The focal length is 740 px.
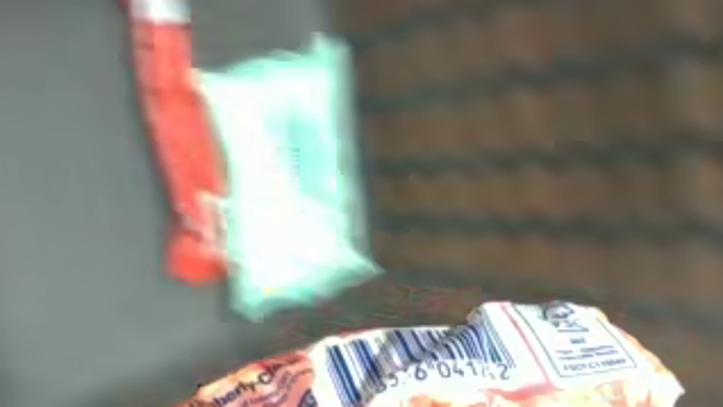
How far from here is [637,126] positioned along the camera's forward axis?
30.5 centimetres

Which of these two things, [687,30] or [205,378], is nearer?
[687,30]

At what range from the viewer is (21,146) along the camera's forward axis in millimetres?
301

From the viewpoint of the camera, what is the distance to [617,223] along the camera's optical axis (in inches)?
12.67

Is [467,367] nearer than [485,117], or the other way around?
[467,367]

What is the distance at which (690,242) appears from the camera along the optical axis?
304 millimetres

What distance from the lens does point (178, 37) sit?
0.34 metres

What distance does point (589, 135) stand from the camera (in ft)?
1.05

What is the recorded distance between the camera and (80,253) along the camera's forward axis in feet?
1.04

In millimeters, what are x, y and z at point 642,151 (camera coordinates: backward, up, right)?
(-308, 20, 109)

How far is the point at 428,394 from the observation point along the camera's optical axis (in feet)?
0.31

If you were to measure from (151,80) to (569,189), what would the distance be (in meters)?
0.19

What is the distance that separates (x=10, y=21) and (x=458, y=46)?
0.20 m

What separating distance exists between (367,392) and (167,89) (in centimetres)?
27.2

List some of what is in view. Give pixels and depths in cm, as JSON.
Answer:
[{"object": "mint-green sachet", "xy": [292, 171], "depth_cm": 35.9}, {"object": "red stick packet", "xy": [167, 112], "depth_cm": 33.8}]

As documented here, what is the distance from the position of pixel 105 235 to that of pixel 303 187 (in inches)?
3.84

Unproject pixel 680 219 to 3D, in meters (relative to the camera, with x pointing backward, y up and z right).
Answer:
(-0.305, -0.007, 0.123)

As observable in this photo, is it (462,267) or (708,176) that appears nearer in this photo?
(708,176)
